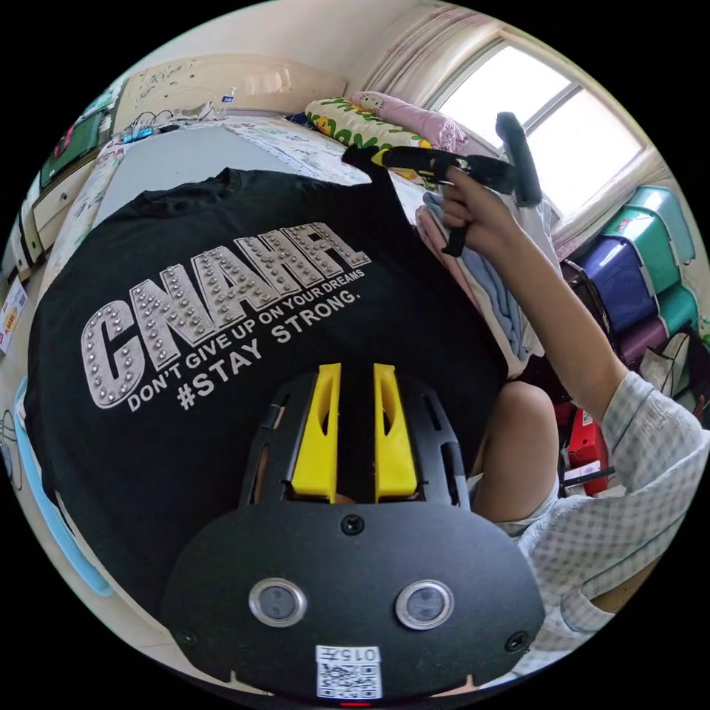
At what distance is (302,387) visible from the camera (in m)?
0.100

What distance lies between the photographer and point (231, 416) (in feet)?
0.428

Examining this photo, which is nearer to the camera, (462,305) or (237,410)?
(237,410)

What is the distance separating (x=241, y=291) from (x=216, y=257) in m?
0.060

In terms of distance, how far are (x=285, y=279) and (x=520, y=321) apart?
387 mm

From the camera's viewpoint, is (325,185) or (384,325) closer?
(384,325)

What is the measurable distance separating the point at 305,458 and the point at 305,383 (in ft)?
0.138

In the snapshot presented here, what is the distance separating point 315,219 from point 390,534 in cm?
35.7

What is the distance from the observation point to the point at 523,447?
28.2 cm

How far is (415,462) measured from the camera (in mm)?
67

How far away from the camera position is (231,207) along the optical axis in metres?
0.211

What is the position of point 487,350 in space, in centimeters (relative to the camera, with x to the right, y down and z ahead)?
(23.6, -2.0, 33.3)

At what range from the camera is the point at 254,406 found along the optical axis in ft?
0.463

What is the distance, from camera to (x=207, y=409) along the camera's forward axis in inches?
4.90

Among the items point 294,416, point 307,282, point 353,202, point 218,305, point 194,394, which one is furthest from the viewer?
point 353,202

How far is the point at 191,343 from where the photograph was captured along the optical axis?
135 mm

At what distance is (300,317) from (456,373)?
0.704 ft

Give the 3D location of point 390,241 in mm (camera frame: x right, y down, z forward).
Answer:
(58, -212, 328)

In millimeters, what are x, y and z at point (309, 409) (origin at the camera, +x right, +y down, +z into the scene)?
(-21, 21, 89)

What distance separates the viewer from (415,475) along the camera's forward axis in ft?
0.206

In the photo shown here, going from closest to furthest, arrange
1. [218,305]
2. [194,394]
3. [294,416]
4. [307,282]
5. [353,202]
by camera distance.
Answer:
1. [294,416]
2. [194,394]
3. [218,305]
4. [307,282]
5. [353,202]

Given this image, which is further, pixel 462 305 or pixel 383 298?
pixel 462 305

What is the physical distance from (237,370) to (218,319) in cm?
5.1
